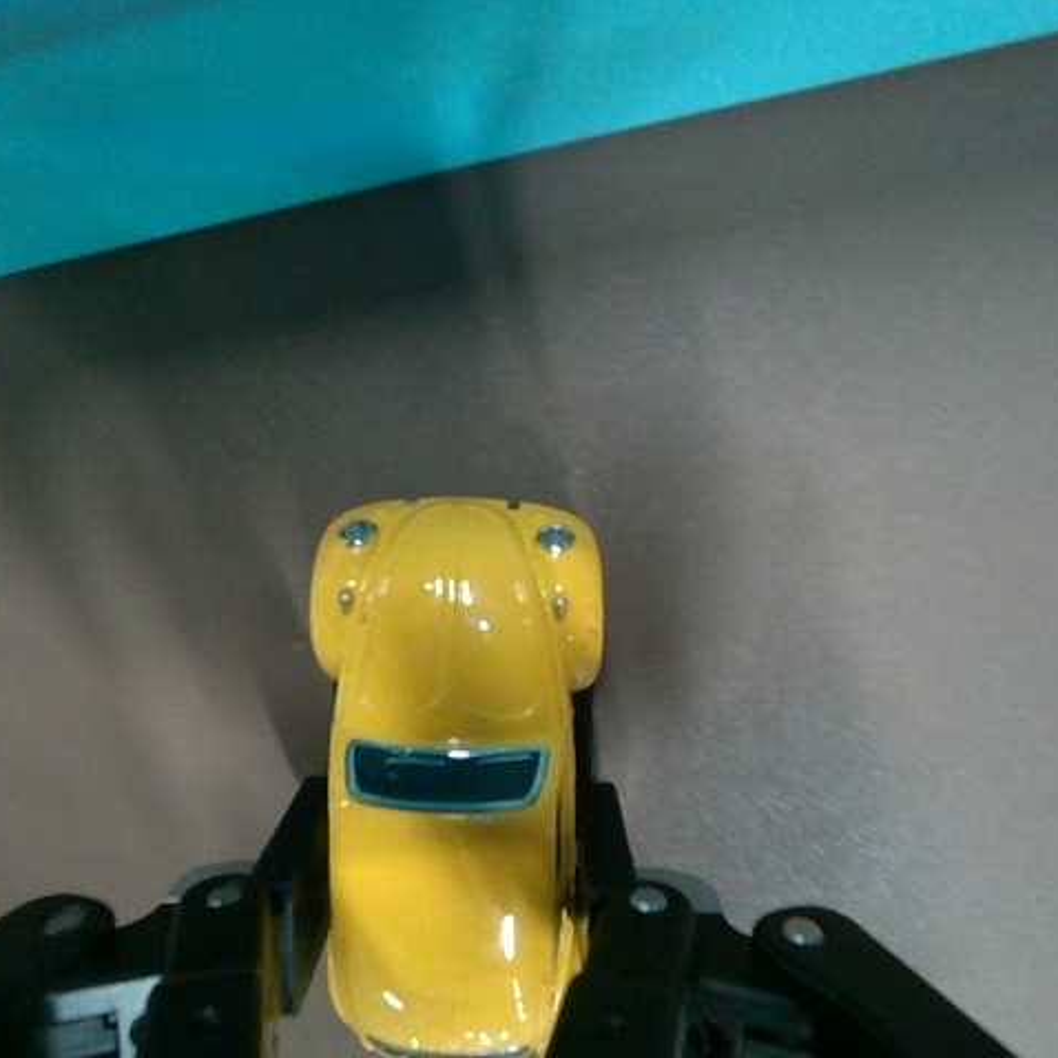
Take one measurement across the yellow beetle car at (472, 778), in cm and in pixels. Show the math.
Actual span: about 3.8 cm
Opposite edges: (328, 778), (574, 778)
Span in the image = 574 - 328 = 246 px
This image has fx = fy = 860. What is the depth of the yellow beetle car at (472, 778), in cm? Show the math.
Depth = focal length * actual span / span in the image = 860 * 3.8 / 246 = 13.3 cm
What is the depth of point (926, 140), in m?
0.136
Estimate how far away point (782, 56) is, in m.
0.115
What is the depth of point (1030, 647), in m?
0.149
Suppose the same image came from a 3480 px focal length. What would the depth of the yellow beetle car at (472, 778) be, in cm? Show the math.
Depth = focal length * actual span / span in the image = 3480 * 3.8 / 246 = 53.8 cm
